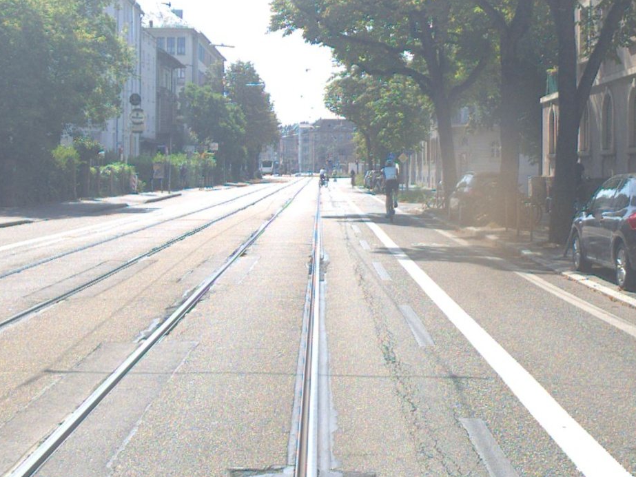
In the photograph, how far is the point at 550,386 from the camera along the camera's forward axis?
8138 mm

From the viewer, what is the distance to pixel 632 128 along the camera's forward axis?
104ft

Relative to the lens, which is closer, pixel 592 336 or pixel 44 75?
pixel 592 336

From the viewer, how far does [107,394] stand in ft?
25.6

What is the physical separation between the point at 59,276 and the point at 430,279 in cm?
538

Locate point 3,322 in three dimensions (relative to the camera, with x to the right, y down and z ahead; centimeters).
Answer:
(-316, 80, 1140)

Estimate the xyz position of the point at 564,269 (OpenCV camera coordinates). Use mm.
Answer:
(3917, 470, 17590)

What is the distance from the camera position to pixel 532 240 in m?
23.8

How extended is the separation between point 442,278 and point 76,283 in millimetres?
5199

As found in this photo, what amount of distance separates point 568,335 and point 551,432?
4158 millimetres

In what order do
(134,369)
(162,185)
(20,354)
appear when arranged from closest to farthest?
(134,369) < (20,354) < (162,185)

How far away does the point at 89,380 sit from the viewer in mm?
8202

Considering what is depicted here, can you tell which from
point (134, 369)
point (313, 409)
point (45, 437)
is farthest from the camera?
point (134, 369)

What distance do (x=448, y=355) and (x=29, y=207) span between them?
35.8 m

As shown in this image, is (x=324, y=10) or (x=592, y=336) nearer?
(x=592, y=336)

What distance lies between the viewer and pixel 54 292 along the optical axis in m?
14.2

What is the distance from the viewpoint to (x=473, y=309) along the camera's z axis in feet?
40.9

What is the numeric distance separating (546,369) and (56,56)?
36.8 m

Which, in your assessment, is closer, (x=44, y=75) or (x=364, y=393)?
(x=364, y=393)

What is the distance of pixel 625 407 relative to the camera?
7.56m

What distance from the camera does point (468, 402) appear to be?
295 inches

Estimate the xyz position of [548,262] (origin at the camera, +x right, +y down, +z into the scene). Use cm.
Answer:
(396, 39, 1909)

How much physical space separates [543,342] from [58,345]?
434cm
